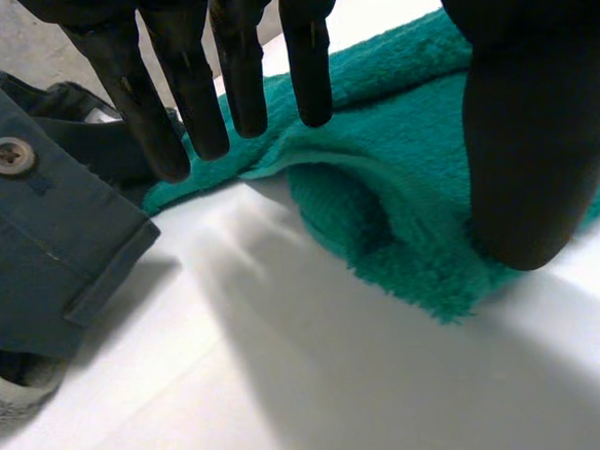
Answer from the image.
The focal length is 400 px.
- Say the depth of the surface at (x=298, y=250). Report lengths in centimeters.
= 18.8
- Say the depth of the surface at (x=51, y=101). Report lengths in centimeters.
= 33.0
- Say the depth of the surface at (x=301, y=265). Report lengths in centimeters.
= 17.9
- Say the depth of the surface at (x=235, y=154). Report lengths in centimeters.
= 25.5
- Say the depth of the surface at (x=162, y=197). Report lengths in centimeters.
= 28.3
